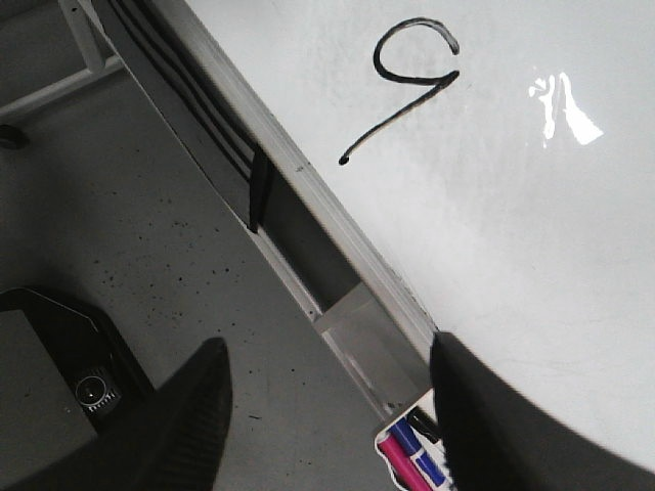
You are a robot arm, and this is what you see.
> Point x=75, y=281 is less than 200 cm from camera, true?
yes
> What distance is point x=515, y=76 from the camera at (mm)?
248
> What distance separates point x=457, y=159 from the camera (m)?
0.271
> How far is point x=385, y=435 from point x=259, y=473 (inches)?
27.3
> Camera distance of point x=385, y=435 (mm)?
431
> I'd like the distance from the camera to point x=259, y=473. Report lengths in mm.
1021
